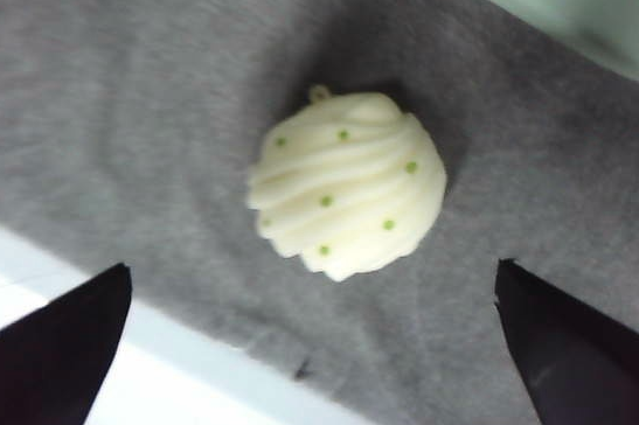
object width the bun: 5.4 cm
